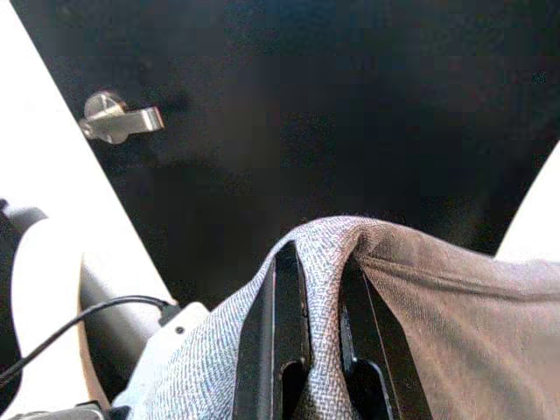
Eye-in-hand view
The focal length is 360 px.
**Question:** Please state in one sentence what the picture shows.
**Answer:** The picture shows a black two-fingered gripper holding a piece of grey cloth in front of a dark door with a metal lever handle.

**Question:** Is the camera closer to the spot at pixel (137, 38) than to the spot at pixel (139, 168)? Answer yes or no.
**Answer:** Yes.

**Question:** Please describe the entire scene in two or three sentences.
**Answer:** Two black gripper fingers at the bottom of the view hold a fold of grey woven fabric, which drapes down on both sides. Behind it is a large dark door with a metal lever handle, bordered by white surfaces. At the lower left, a black cable is visible near some white objects.

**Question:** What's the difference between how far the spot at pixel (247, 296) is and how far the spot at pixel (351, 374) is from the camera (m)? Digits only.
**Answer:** 0.034

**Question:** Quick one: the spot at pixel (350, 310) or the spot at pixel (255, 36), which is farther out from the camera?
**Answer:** spot at pixel (255, 36)

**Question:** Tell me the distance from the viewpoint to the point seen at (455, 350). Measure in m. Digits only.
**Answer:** 0.117

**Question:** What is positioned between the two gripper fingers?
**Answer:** A fold of grey fabric

